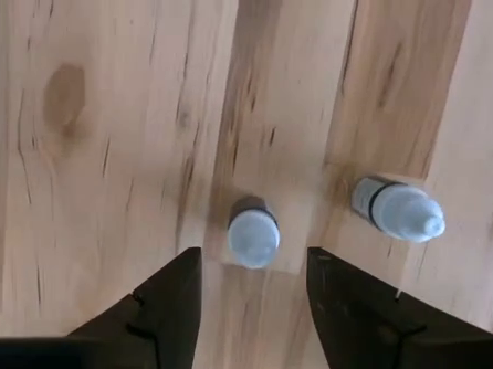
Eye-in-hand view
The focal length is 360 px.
Query: What is the distance that the fingertips are from the white cap at pixel (253, 230) in inches? Reply in plain English.
Result: Distance from the fingertips to the white cap at pixel (253, 230): 0.5 inches.
Query: Quick check: fingertips to the bottle at pixel (388, 202), along the approach axis, how far in inches? Answer in a sentence.
Result: The forward offset of the bottle at pixel (388, 202) from the gripper's fingertips along the gripper's axis is 0.6 inches.
Query: Determine the left-right offset of the bottle at pixel (388, 202) from the fingertips. Use inches. Answer in a sentence.
Result: The horizontal offset in the image from the tool tip to the bottle at pixel (388, 202) is 1.8 inches to the right.
